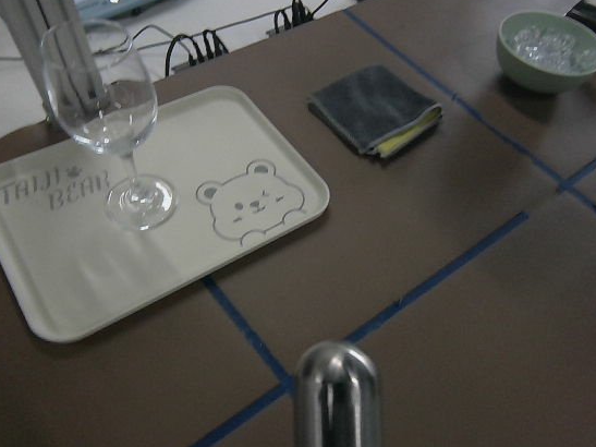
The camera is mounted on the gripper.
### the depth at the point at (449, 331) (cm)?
46.2 cm or so.

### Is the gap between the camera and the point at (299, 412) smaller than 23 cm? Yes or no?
yes

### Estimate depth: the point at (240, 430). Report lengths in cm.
Around 40.1 cm.

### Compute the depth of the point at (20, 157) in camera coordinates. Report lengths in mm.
About 532 mm from the camera.

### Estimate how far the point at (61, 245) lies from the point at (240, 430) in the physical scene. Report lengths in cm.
Approximately 24.3 cm.

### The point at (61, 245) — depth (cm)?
Around 48.2 cm.

